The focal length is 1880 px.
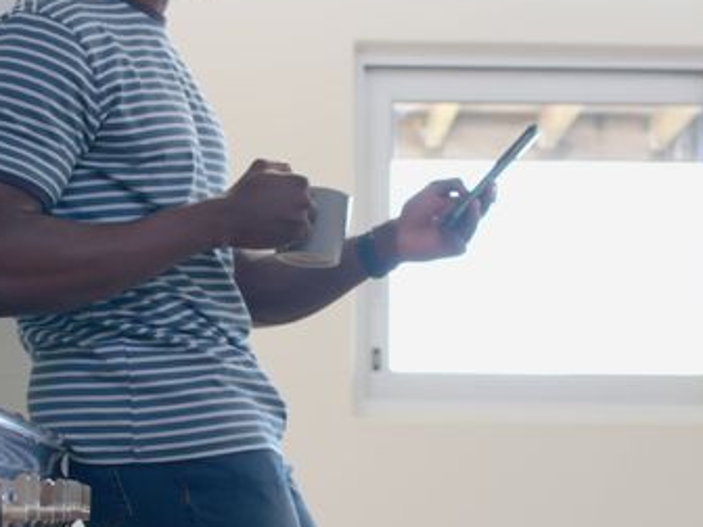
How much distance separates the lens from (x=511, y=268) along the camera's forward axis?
436 centimetres

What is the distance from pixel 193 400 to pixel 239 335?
0.12 meters

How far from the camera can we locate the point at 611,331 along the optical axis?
4.35 m

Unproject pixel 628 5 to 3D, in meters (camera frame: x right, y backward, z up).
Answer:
(0.62, -4.30, 0.58)

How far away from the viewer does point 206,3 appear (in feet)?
14.0

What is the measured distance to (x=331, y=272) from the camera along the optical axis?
2.05 metres

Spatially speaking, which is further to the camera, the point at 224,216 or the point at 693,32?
the point at 693,32

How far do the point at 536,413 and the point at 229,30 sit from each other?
1110 millimetres

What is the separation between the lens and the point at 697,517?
4203mm

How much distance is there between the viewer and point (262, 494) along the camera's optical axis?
1548 millimetres

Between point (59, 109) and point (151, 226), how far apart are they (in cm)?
13

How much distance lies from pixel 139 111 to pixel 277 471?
33cm

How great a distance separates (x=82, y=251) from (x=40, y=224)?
0.14 feet

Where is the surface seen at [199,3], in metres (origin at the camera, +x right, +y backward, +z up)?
(-0.35, -4.28, 0.59)

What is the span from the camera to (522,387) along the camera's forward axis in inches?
170

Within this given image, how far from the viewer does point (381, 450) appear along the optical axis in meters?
4.17

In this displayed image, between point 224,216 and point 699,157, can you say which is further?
point 699,157

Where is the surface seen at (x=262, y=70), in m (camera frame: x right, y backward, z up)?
(-0.20, -4.24, 0.43)

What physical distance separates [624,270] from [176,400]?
2.91 m

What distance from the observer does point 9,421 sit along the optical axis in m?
1.59
